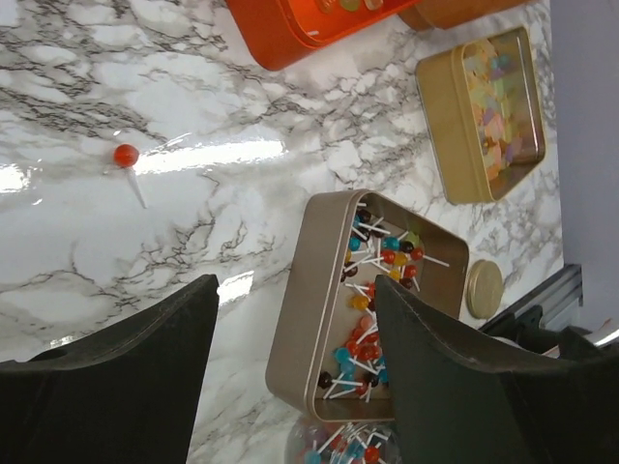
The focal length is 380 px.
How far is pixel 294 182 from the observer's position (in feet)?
1.075

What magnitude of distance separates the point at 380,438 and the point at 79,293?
0.922 ft

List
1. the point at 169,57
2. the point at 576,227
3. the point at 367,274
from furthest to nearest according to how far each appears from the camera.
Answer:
1. the point at 576,227
2. the point at 367,274
3. the point at 169,57

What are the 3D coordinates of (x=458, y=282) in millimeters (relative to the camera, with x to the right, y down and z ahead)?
(156, 49, 402)

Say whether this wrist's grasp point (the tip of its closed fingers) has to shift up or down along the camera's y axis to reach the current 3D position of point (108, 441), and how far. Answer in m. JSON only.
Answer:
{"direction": "down", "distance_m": 0.020}

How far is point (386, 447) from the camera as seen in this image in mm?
348

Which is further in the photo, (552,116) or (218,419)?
(552,116)

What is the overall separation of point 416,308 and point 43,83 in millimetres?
239

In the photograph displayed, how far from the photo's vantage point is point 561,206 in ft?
2.522

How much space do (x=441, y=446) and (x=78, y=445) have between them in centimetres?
6.7

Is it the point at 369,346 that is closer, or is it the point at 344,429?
the point at 344,429

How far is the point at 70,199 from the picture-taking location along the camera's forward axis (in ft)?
0.734

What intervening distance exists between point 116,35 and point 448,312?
1.243 ft

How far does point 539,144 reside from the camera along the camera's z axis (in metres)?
0.529

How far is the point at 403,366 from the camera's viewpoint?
4.14 inches

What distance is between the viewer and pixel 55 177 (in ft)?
0.719

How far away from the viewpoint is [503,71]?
516 millimetres

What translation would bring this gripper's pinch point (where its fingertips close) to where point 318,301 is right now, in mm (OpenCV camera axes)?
(11, 30, 140)

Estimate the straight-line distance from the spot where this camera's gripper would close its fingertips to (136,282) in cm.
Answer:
14.9

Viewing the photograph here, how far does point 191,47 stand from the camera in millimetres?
268

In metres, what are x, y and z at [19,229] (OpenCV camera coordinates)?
(-0.164, -0.004, 0.209)

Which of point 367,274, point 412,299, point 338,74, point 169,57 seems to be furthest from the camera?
point 367,274

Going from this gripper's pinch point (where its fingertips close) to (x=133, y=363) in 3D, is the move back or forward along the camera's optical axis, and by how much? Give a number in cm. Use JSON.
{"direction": "back", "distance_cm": 7.0}

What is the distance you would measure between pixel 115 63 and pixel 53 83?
0.039 metres

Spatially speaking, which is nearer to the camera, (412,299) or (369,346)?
(412,299)

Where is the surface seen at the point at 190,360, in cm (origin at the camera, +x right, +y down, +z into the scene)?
(-3.7, 3.7, 11.4)

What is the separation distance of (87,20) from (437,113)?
34.7 cm
